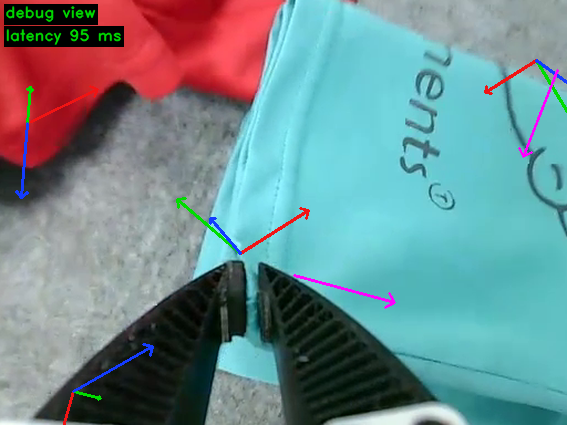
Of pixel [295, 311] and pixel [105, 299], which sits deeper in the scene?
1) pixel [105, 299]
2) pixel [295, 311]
1

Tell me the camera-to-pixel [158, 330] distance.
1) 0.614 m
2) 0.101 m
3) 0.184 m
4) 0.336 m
2

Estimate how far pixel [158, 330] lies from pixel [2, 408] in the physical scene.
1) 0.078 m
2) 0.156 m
2

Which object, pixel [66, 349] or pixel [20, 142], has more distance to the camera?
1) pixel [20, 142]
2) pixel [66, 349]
2

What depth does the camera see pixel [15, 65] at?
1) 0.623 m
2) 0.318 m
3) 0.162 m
3

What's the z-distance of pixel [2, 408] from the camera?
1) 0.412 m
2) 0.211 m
2

